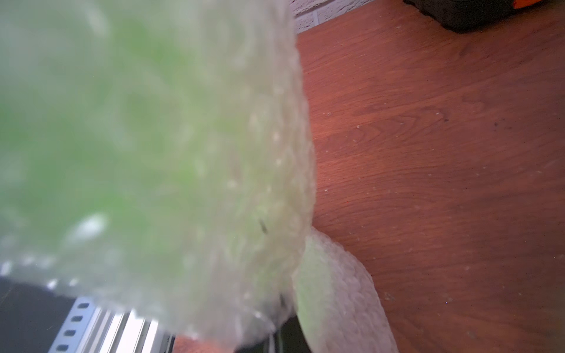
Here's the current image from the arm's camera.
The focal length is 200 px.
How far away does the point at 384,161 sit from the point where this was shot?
178 millimeters
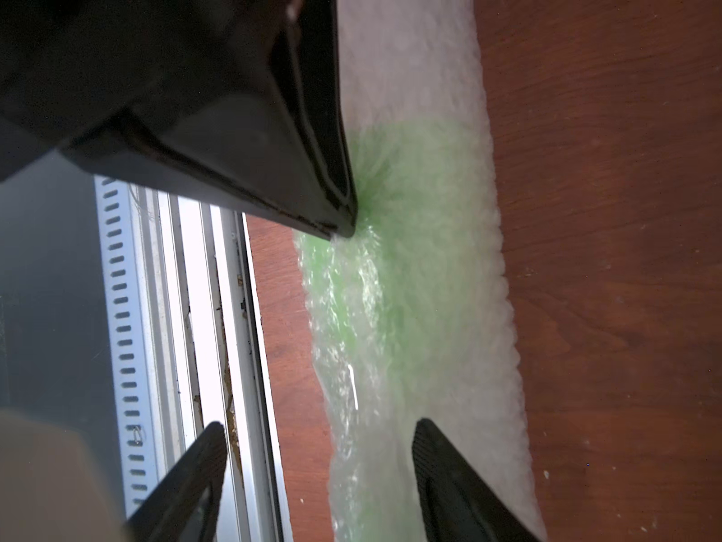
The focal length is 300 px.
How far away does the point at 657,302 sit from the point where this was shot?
160 millimeters
